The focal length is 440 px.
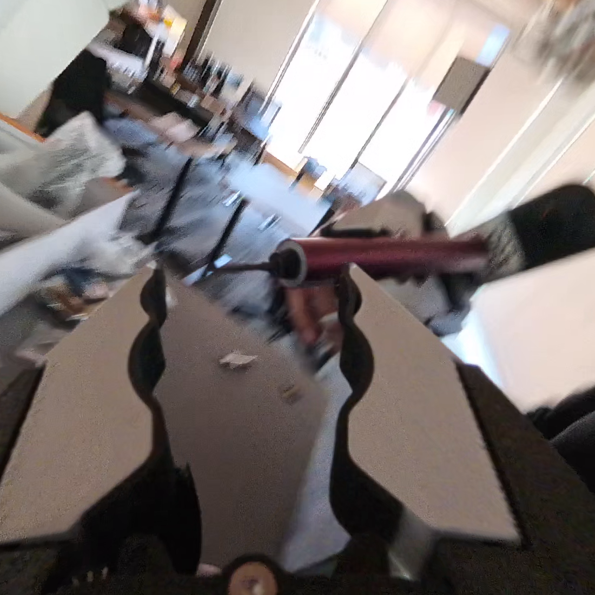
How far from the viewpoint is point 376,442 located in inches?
2.97

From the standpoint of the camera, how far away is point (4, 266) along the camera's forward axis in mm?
391

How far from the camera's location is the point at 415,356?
0.316ft

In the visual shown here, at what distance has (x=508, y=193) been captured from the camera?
448.5 cm

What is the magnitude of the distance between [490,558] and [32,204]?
57.4 cm

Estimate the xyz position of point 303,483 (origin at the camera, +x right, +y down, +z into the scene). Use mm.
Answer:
(4, 213, 497)

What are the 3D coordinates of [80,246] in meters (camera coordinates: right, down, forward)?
(-0.286, -0.067, 0.548)

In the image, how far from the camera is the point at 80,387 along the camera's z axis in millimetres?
81

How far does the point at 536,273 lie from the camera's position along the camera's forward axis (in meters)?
3.321

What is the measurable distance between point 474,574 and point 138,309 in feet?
0.277

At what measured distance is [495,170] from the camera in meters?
4.918

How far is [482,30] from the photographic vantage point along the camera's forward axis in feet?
16.986

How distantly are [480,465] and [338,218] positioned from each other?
0.142 m

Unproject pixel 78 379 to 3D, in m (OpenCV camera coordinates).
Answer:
(-0.044, 0.016, 0.083)

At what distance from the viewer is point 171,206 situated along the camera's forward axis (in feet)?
8.796
